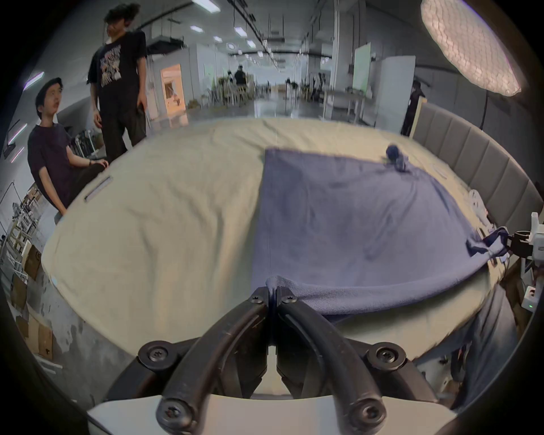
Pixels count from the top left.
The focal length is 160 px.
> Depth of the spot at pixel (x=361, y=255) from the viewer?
22.4 cm
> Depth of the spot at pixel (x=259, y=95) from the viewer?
522.1 cm
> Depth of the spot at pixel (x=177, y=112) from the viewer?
480.7 cm
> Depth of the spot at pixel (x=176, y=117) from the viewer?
422.9 cm
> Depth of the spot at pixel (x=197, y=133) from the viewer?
65.7 cm
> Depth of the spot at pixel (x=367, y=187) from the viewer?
34.4 cm
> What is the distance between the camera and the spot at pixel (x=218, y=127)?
70.8 cm
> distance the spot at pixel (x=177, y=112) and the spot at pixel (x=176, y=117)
99.3 cm
